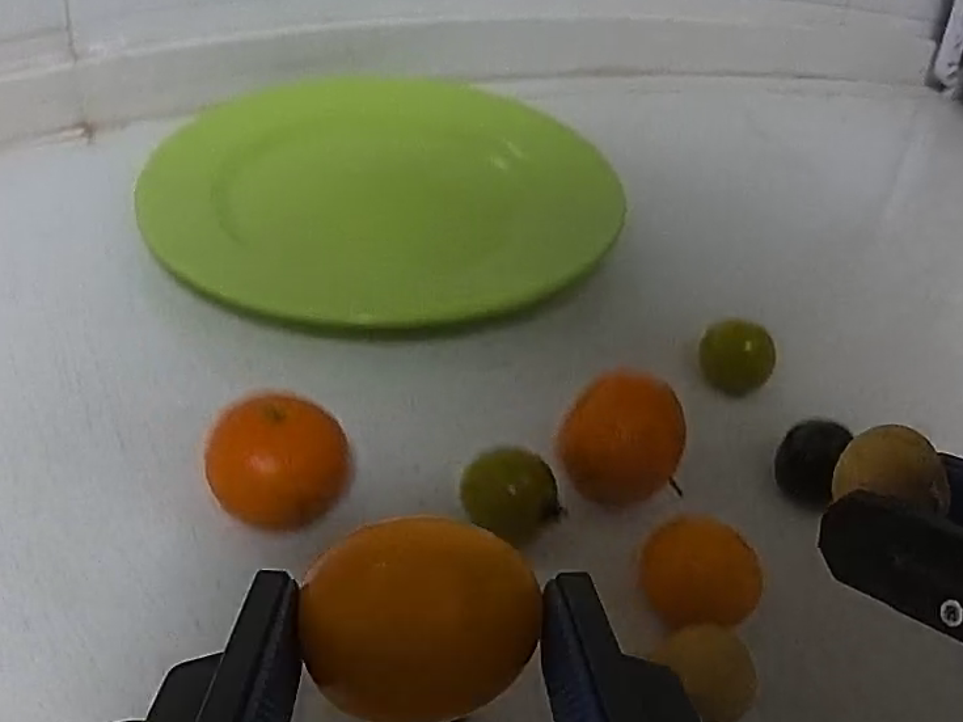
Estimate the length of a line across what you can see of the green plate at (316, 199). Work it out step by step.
True span ≈ 21.7 cm
Edge pixels: (135, 203), (624, 203)
Span in pixels = 624 - 135 = 489 px
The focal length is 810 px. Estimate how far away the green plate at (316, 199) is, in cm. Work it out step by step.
Distance = focal length × true span / span in pixels = 810 × 21.7 / 489 = 35.9 cm
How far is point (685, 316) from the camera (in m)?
0.321
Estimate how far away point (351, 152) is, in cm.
39.9
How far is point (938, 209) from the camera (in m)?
0.424
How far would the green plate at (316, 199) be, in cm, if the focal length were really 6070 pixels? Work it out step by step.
Distance = focal length × true span / span in pixels = 6070 × 21.7 / 489 = 269.4 cm
